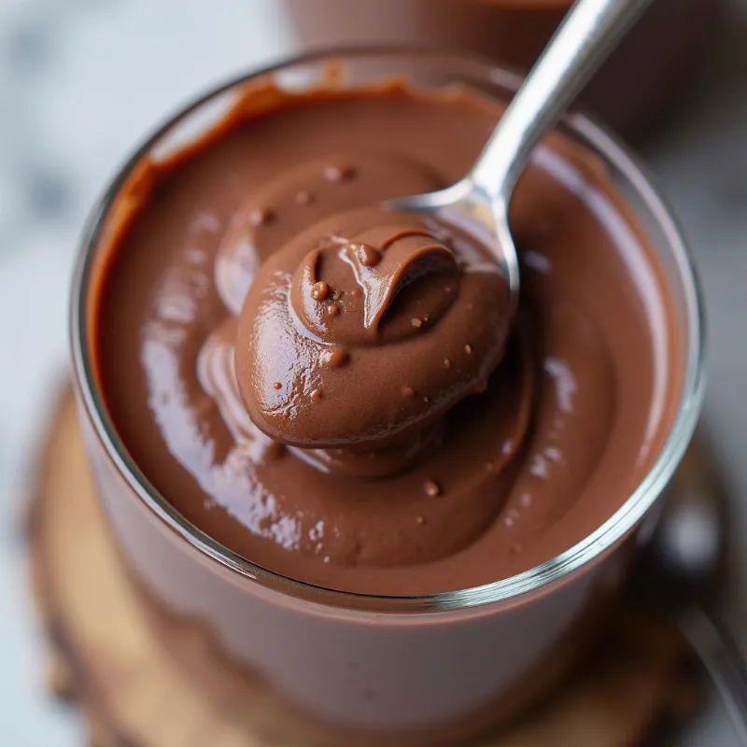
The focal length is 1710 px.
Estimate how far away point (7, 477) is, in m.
0.272
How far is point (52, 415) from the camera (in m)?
0.271
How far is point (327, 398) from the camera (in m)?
0.198
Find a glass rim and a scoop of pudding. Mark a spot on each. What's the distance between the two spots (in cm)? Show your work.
Glass rim: at (415, 600), depth ≈ 19.6 cm
Scoop of pudding: at (367, 331), depth ≈ 20.0 cm
Difference in the image plane ≈ 3.2 cm
Depth difference = 20.0 - 19.6 = 0.4 cm
Distance = √(difference in the image plane² + depth difference²) = √(3.2² + 0.4²) = 3.2 cm
